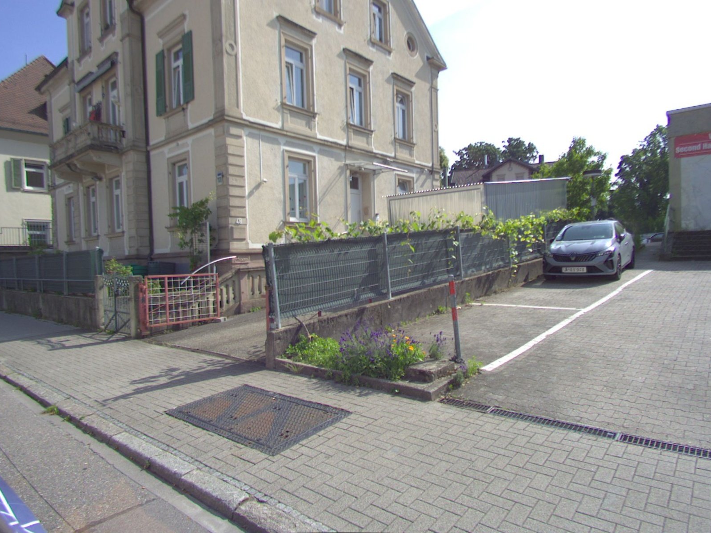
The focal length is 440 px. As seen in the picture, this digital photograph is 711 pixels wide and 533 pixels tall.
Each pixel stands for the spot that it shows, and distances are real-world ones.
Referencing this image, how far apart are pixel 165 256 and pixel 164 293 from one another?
4.11 meters

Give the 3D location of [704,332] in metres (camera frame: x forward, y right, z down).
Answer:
(5.61, 4.33, 0.80)

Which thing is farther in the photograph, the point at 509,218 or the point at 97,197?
the point at 97,197

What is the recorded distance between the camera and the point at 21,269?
14542mm

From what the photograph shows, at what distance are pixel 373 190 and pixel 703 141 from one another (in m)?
12.0

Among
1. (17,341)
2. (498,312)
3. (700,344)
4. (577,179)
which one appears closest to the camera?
(700,344)

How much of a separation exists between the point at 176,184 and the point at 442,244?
31.5 ft

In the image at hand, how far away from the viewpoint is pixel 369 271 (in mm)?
7355

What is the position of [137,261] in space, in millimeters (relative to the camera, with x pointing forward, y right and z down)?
(15014, -7476, -173)

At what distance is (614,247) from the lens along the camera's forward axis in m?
10.7

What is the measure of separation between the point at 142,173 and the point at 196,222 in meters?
4.69

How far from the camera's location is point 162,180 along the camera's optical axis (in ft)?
48.1

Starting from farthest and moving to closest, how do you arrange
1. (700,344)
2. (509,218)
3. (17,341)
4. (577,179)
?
(577,179) > (509,218) > (17,341) > (700,344)

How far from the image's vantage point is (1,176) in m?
24.6

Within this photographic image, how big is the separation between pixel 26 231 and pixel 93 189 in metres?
11.1

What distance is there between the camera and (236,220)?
12.4 meters

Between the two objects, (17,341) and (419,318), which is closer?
(419,318)

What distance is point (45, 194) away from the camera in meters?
26.2

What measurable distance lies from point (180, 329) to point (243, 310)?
64.6 inches

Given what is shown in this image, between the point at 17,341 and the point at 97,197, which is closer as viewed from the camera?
the point at 17,341

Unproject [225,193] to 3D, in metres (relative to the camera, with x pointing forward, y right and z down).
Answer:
(12.26, -3.62, -1.98)

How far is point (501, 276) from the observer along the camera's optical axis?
10.7m

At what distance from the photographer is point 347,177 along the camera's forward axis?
52.9 feet
